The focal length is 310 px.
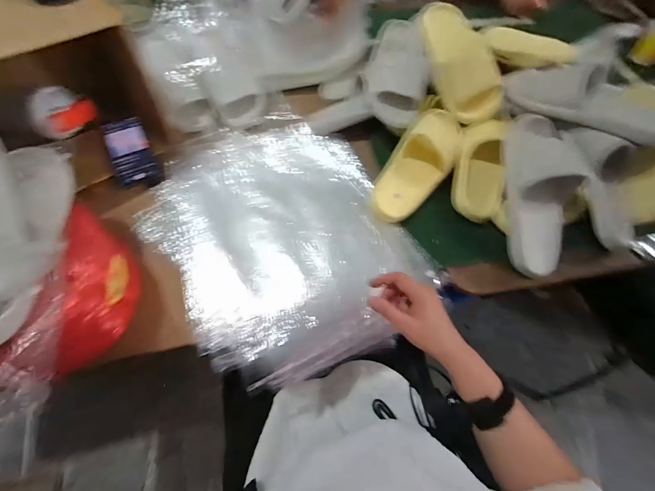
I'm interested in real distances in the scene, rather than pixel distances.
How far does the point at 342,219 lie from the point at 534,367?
118.4cm

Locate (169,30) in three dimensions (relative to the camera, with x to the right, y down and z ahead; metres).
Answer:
(-0.383, -0.520, 0.759)

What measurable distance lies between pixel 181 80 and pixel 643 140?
2.991 ft

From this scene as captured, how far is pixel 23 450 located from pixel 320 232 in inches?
47.74

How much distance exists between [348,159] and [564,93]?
0.390 meters

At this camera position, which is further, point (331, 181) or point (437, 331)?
point (331, 181)

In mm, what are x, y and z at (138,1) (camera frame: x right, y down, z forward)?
(-583, -754, 969)

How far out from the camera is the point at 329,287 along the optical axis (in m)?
0.508

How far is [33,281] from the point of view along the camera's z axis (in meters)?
0.365

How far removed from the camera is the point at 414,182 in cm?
57.2

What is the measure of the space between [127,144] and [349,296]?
21.77 inches

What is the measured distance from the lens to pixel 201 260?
52.8 centimetres

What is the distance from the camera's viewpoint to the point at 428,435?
15.61 inches

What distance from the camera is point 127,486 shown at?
0.962 meters

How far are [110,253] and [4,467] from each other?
1.026 meters

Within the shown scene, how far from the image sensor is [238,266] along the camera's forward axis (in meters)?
0.520

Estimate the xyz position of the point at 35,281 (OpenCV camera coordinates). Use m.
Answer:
(-0.342, 0.042, 0.367)

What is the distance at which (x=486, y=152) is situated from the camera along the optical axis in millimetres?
572

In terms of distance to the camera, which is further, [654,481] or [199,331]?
[654,481]

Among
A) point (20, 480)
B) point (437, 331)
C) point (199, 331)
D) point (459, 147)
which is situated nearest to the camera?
point (437, 331)

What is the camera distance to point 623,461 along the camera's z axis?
1192mm

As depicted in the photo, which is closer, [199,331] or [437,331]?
[437,331]

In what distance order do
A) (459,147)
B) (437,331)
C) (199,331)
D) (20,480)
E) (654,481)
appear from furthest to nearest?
(654,481) → (20,480) → (459,147) → (199,331) → (437,331)
